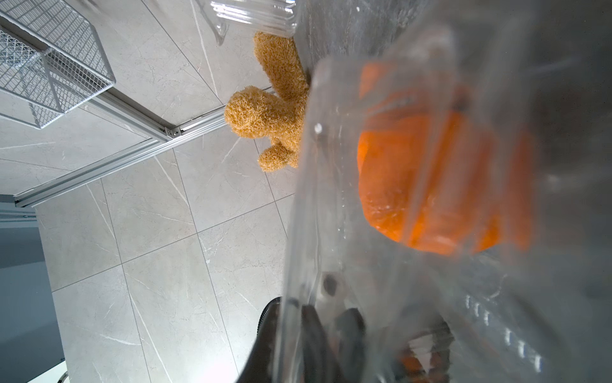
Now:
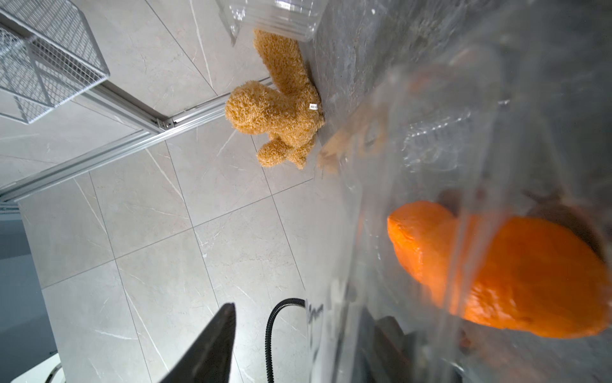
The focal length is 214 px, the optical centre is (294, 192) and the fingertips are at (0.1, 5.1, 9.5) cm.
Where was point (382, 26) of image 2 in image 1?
[366, 22]
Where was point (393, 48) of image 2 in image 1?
[377, 42]
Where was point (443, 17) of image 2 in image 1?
[417, 4]
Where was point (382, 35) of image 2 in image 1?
[367, 31]
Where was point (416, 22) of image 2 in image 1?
[395, 13]
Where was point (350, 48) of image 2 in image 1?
[341, 49]
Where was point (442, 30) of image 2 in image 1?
[418, 17]
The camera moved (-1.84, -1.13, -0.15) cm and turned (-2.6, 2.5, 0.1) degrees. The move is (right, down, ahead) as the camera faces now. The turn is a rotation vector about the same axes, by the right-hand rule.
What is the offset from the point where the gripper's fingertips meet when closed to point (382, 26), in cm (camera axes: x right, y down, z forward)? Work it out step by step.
In image 1: (366, 22)
Lens distortion: small
Without the rotation = (366, 22) rotated by (2.6, -2.5, -0.1) degrees = (358, 8)
Shift in x = 358 - 382 = -24 px
Pixels from centre = 358 - 294 = 64 px
Depth = (focal length * move right - pixels from centre * move ahead) / shift = (214 * (-1.84) - 64 * (-0.15)) / (-24) = (-393.76 - (-9.6)) / (-24) = -384.16 / (-24) = 16.0 cm
Right of the camera ≈ 6.6 cm
Down from the camera ≈ -11.6 cm
Offset = (right, down, depth) - fingertips = (6.6, -11.6, 16.0) - (0.1, 5.1, 9.5) = (6.5, -16.7, 6.5) cm
Between the fingers? no
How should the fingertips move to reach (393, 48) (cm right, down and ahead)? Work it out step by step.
In image 1: (377, 42)
Lens distortion: small
Without the rotation = (377, 42) rotated by (2.6, -2.5, -0.1) degrees = (369, 29)
Shift in x = 369 - 393 = -24 px
Pixels from centre = 369 - 294 = 75 px
Depth = (focal length * move right - pixels from centre * move ahead) / shift = (214 * (-1.84) - 75 * (-0.15)) / (-24) = (-393.76 - (-11.25)) / (-24) = -382.51 / (-24) = 15.9 cm
Right of the camera ≈ 7.4 cm
Down from the camera ≈ -9.9 cm
Offset = (right, down, depth) - fingertips = (7.4, -9.9, 15.9) - (0.1, 5.1, 9.5) = (7.3, -15.0, 6.4) cm
Between the fingers? no
